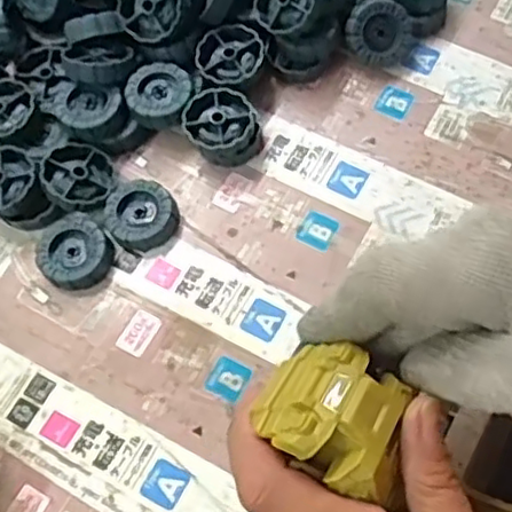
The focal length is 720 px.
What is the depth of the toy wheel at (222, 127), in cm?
41.6
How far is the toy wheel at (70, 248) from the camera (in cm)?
39.5
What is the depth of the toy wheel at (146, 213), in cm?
40.3
